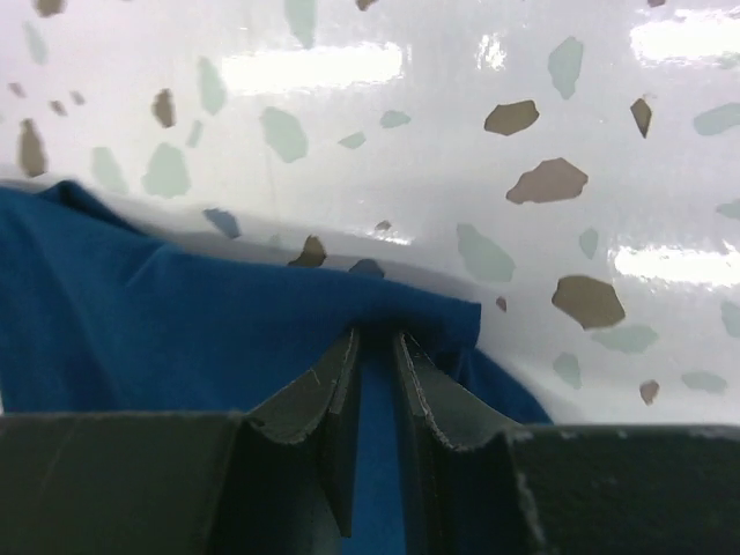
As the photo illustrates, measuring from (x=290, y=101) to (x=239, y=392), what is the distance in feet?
0.341

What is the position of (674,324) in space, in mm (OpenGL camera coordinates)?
(85, -11, -130)

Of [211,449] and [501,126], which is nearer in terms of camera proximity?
[211,449]

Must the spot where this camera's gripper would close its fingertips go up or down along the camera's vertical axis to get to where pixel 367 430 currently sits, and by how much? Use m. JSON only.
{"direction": "down", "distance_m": 0.035}

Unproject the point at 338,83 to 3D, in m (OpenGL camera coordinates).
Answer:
(-0.012, 0.059, -0.133)

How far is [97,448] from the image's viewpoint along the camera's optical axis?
0.106 feet

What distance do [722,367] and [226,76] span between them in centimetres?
17.4

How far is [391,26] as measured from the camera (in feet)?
0.401

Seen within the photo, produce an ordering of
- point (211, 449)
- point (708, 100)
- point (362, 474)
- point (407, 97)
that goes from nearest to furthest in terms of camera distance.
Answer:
1. point (211, 449)
2. point (708, 100)
3. point (407, 97)
4. point (362, 474)

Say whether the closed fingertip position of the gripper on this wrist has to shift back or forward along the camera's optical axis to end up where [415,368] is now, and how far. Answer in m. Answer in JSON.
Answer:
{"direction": "back", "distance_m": 0.043}

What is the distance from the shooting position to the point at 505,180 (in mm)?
129

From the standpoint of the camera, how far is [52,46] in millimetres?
160

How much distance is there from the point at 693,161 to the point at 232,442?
0.126m

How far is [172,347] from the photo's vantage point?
0.169 meters

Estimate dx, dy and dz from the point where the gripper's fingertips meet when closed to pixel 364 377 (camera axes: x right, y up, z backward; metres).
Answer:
(-0.004, -0.014, -0.005)

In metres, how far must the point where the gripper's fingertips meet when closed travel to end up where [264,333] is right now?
0.039

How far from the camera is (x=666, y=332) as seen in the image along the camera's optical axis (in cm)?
13.1

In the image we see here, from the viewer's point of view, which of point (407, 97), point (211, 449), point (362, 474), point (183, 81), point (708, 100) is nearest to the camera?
point (211, 449)

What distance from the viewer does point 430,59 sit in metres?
0.122

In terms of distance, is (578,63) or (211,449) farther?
(578,63)

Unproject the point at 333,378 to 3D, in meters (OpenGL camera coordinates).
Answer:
(-0.010, -0.020, -0.099)

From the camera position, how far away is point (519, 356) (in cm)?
15.0

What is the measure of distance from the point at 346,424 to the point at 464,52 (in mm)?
98

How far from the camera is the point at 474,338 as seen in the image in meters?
0.146

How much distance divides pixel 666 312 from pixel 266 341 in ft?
0.412

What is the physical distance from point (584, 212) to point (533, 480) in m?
0.110
